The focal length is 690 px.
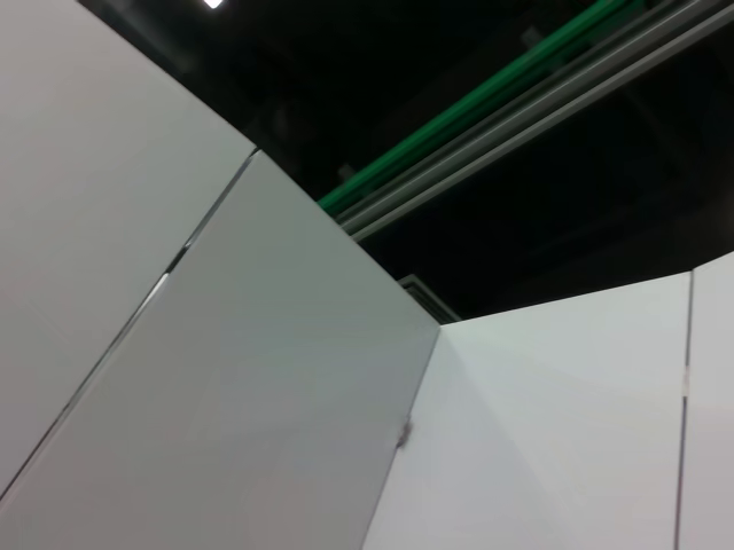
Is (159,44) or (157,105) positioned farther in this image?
(159,44)

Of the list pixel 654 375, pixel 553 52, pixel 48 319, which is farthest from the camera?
pixel 553 52

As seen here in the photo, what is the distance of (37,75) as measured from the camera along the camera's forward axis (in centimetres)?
76.3

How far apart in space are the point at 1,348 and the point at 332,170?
7.679 ft

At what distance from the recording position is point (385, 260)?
3.195 m

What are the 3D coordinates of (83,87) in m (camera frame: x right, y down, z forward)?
(-0.332, -0.216, 0.797)

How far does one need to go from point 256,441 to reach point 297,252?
0.264m

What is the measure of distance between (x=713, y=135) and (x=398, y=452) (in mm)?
1865

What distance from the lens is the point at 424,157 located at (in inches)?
100.87

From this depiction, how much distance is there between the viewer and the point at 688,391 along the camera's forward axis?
776 millimetres

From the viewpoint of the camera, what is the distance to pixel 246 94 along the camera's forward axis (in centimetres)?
284.5

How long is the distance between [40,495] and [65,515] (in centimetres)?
3.0

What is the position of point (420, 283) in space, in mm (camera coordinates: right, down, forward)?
(205, 28, 3130)

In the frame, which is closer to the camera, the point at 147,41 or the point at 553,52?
the point at 553,52

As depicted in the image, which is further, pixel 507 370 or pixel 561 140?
pixel 561 140

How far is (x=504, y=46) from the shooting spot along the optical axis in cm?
241.6

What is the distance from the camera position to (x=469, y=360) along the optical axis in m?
1.045

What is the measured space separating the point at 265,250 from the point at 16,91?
335 millimetres

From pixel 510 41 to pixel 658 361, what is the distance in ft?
5.956

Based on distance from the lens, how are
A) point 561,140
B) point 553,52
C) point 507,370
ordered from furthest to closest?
point 561,140 > point 553,52 > point 507,370

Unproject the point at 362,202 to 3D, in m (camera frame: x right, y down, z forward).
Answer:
(-0.048, -0.306, 2.812)

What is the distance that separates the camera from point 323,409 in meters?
0.921

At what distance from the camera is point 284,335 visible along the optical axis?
90.4cm
